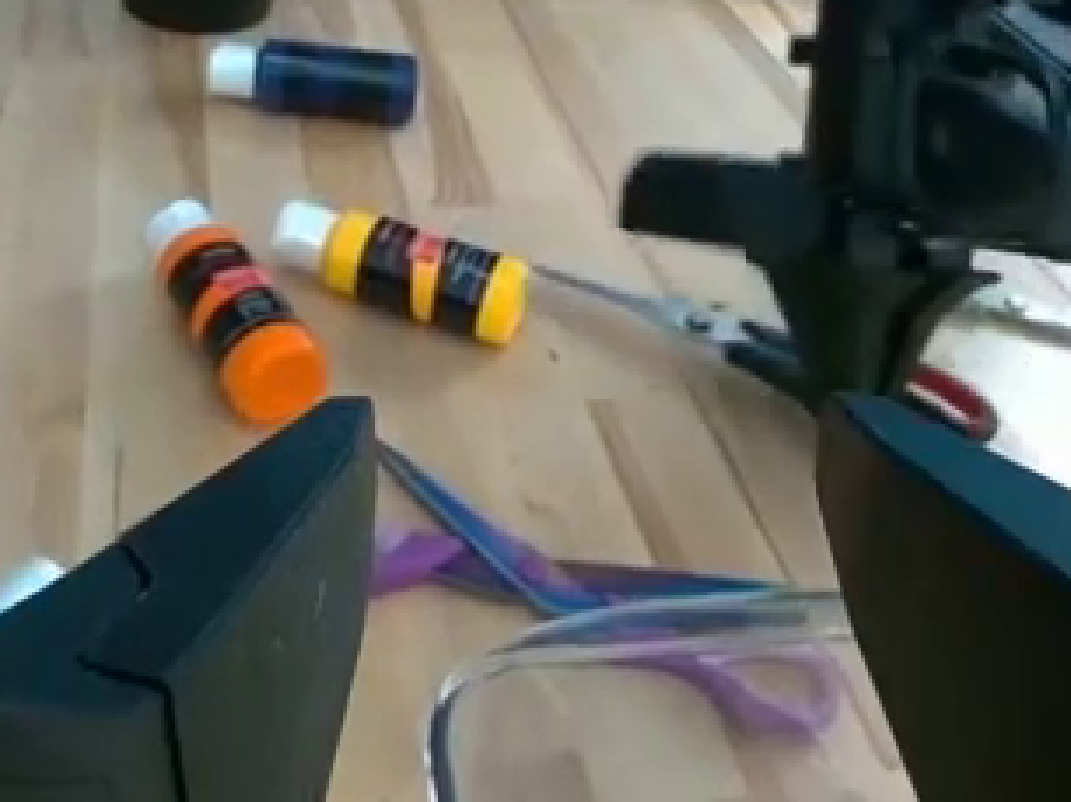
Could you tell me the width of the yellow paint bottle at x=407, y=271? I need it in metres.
0.034 m
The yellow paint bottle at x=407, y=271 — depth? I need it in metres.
0.434 m
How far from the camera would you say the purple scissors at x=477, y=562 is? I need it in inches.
14.0 in
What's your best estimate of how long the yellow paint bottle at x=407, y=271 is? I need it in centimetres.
10.6 cm
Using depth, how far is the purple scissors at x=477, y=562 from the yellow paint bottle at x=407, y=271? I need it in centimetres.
12.2 cm
